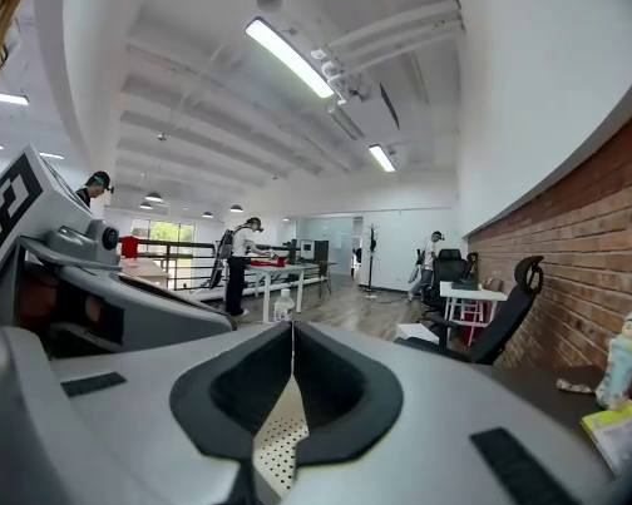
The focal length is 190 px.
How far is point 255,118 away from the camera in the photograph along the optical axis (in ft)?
10.267

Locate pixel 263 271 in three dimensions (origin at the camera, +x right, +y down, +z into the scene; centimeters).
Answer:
(-68.0, 25.7, 242.5)

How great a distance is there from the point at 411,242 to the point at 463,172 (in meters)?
2.111

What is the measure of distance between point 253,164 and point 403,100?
166.19 inches

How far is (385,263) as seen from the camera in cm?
495.2

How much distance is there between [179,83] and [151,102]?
2.336 feet

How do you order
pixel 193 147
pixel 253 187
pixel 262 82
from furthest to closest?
pixel 253 187 → pixel 193 147 → pixel 262 82

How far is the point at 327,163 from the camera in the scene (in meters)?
5.281

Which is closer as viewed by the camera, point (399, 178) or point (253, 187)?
point (399, 178)

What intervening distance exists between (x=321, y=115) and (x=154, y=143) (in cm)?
440.9

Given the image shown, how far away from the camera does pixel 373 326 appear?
2.699m

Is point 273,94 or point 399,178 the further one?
point 399,178

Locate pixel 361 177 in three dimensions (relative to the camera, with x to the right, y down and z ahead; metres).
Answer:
(1.380, -2.177, 5.224)

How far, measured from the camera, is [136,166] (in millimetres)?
3888

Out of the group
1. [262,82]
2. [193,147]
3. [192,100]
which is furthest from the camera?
[193,147]

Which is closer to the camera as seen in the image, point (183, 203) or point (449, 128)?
point (449, 128)

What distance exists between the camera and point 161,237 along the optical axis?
15.130ft

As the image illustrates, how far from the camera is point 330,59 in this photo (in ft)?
3.933

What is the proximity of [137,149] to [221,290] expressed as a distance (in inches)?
178.10

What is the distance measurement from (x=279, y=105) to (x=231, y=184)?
3651 millimetres

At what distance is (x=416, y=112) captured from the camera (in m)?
2.342

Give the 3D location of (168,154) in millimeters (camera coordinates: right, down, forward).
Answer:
(-4116, -2686, 3903)

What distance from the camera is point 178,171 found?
15.284 feet
